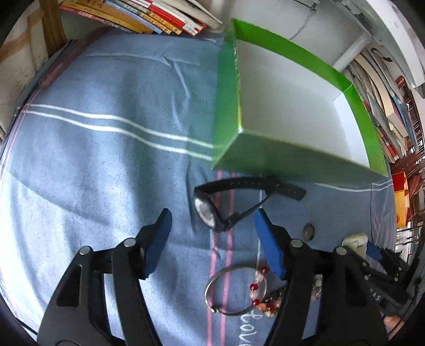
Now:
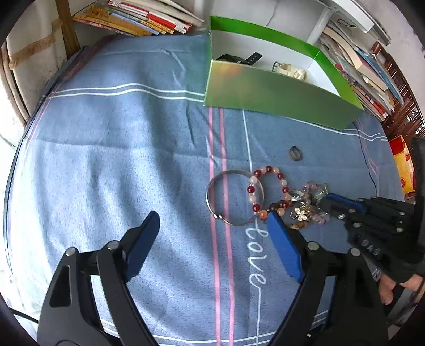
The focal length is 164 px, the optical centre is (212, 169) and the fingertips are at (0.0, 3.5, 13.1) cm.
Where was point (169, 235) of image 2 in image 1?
[165, 322]
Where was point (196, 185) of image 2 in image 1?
[194, 280]
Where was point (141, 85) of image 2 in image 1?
[125, 121]
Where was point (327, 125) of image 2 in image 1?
[345, 185]
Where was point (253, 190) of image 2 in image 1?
[256, 287]
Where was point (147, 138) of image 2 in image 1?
[133, 223]
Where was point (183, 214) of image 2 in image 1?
[179, 309]
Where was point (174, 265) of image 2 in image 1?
[170, 341]
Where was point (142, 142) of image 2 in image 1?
[127, 226]
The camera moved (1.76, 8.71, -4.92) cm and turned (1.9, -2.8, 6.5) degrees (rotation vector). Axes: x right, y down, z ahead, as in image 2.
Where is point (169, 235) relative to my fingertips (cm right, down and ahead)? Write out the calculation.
In image 1: (165, 322)
Lens distortion: too large to triangulate
Depth ≈ 14.3 cm
Right of the camera ≈ -4.0 cm
Down from the camera ≈ 6.2 cm
Offset = (right, down, depth) − fingertips = (-4.0, 6.2, 14.3) − (0.0, 3.5, 13.1) = (-4.0, 2.7, 1.2) cm
Is that point where the fingertips would close? no
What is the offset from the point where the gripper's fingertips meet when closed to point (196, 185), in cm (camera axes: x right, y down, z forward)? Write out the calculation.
In image 1: (194, 280)
Lens distortion: too large to triangulate
Depth ≈ 16.6 cm
Right of the camera = (x − centre x) × depth / focal length = (196 − 212) × 16.6 / 164 = -1.6 cm
Down from the camera = (y − centre y) × depth / focal length = (185 − 169) × 16.6 / 164 = 1.6 cm
Offset = (right, down, depth) − fingertips = (-1.6, 1.6, 16.6) − (0.0, 3.5, 13.1) = (-1.6, -1.9, 3.5) cm
Is that point where the fingertips would close? no
